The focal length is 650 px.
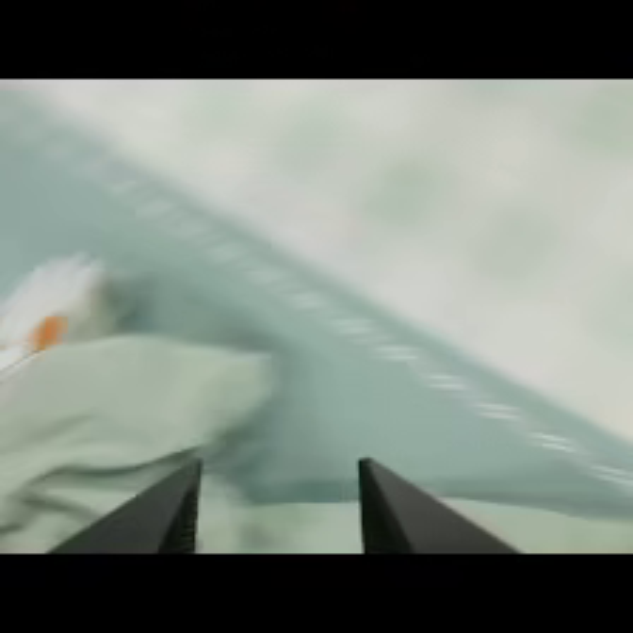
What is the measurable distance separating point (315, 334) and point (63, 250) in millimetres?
210

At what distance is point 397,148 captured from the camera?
1.267ft

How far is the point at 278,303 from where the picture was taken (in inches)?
16.27

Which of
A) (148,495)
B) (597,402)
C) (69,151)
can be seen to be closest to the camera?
(148,495)

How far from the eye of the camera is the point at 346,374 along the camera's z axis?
15.50 inches

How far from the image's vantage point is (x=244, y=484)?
0.415m

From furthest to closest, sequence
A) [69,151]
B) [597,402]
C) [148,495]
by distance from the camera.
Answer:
[69,151] > [597,402] > [148,495]

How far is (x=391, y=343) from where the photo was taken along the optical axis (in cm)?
38.4

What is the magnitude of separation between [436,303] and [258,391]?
0.398ft

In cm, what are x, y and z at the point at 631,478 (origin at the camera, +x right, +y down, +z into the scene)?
(18.4, 6.6, 33.6)

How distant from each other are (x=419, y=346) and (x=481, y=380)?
1.56 inches

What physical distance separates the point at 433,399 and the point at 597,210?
0.132m

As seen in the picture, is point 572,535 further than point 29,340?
No

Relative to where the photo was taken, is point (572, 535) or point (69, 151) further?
point (69, 151)

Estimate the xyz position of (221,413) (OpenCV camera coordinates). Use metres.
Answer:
(-0.034, 0.040, 0.413)

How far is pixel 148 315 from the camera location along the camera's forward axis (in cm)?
45.0

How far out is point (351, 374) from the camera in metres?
0.392

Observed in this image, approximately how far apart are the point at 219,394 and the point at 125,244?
13.3 centimetres

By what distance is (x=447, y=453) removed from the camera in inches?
14.49

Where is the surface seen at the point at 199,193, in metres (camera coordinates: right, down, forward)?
(-0.051, -0.107, 0.439)

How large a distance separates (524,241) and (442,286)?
50 millimetres

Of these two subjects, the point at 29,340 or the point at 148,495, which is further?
the point at 29,340

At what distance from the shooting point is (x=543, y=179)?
0.353 m
